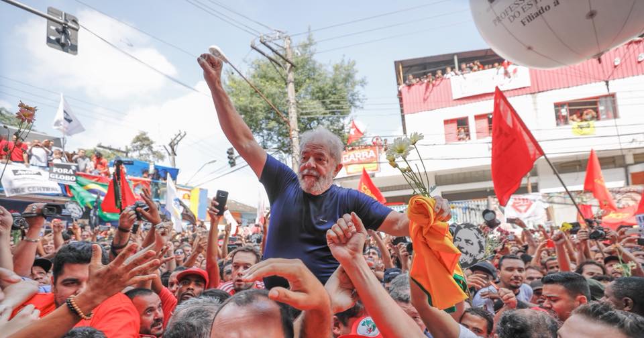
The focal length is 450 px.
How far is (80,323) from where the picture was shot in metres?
2.45

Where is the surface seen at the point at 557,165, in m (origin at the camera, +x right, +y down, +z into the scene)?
(12.31, -0.16, 23.38)

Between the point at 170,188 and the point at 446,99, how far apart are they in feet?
56.6

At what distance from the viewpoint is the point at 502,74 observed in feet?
74.4

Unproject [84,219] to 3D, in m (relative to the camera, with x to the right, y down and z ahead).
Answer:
(-6.63, 1.42, 12.49)

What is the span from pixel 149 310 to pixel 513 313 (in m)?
2.35

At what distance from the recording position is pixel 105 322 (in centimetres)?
234

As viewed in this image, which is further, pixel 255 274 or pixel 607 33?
pixel 607 33

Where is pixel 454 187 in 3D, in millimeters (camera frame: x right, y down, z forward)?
(7486, 1042, 25234)

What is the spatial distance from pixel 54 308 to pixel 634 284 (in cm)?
369

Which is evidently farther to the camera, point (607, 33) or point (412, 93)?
point (412, 93)

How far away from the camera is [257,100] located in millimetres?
24812

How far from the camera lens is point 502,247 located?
25.8 feet

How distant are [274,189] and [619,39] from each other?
3.40 meters

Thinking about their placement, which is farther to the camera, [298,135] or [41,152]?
[298,135]

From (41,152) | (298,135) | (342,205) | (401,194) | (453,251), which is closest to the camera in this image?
(453,251)

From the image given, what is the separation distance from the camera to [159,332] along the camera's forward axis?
3248 millimetres

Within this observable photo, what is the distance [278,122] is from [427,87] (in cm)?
845

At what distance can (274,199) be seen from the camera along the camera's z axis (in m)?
2.58

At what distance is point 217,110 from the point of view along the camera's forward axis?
2.53 meters

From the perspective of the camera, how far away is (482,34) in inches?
171

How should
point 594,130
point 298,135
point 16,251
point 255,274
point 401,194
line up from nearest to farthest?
point 255,274 < point 16,251 < point 298,135 < point 594,130 < point 401,194

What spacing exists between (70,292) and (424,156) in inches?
905
